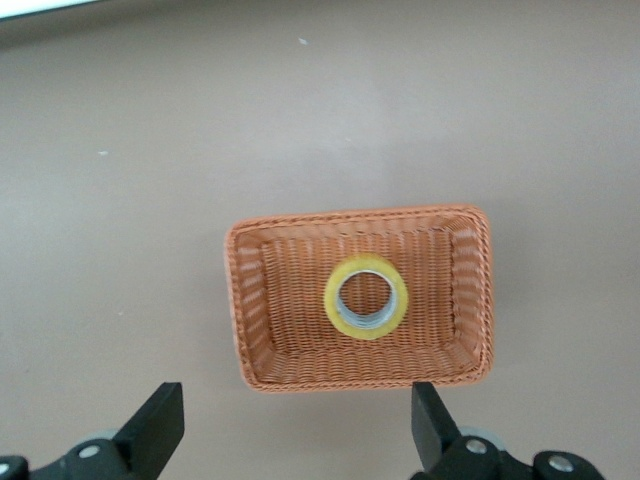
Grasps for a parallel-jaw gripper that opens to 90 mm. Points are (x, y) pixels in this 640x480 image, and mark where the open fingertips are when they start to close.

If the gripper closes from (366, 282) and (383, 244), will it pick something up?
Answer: Yes

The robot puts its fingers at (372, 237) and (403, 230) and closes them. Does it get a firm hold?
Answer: No

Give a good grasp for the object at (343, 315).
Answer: [[381, 291], [412, 286]]

